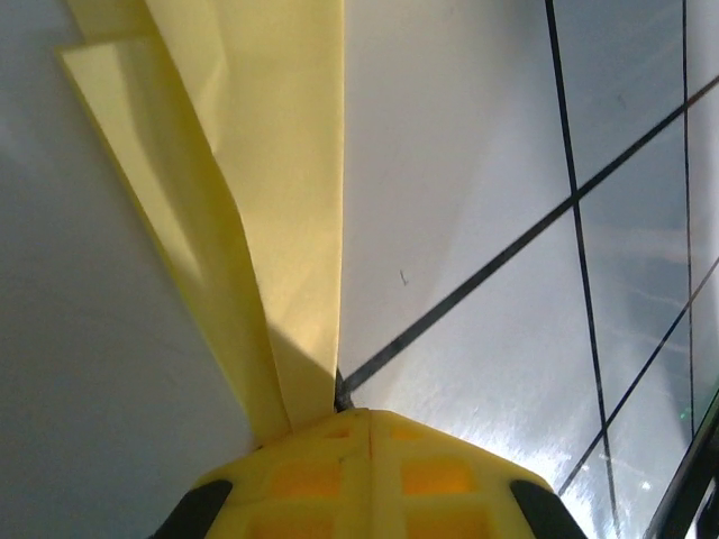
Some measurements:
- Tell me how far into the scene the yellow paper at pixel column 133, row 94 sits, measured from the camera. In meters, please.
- 0.060 m
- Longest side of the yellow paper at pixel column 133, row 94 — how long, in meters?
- 0.054 m
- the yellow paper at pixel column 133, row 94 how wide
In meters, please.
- 0.012 m
